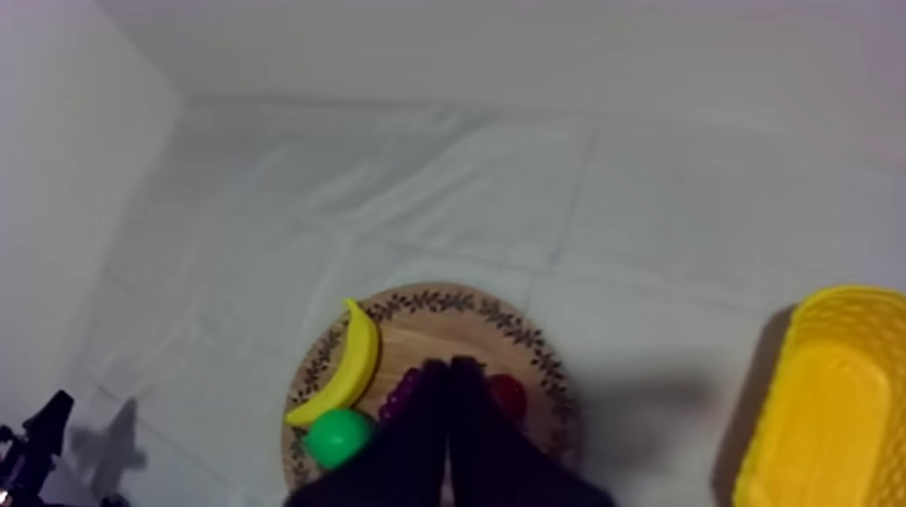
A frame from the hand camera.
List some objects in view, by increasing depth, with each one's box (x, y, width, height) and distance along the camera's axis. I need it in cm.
- yellow basket: [733, 286, 173, 221], 37.2 cm
- green ball: [303, 409, 69, 60], 44.6 cm
- yellow banana: [284, 298, 96, 128], 50.2 cm
- round wooden board: [282, 282, 298, 207], 53.2 cm

